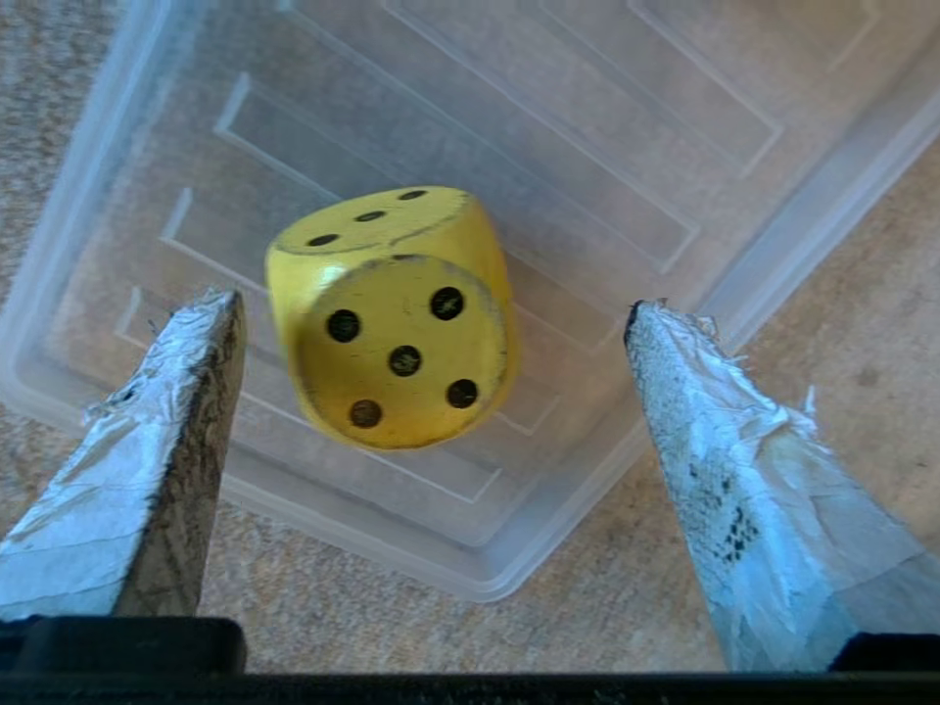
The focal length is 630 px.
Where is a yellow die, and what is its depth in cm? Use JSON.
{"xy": [384, 267], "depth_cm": 12.8}
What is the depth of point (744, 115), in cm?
17.6
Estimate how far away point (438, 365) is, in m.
0.138
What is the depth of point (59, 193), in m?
0.169
